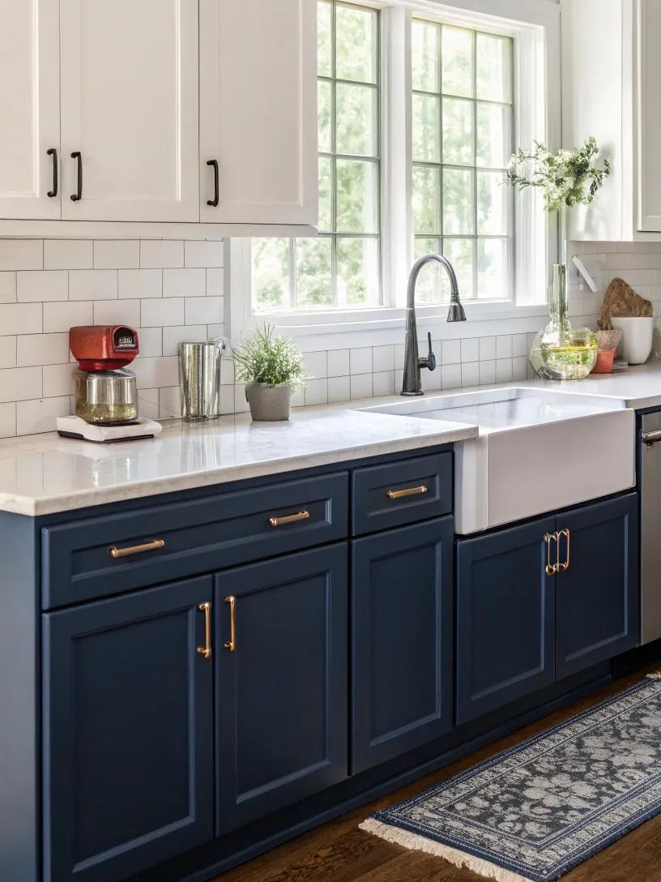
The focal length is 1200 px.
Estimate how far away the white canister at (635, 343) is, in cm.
491.4
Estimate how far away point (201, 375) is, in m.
3.260
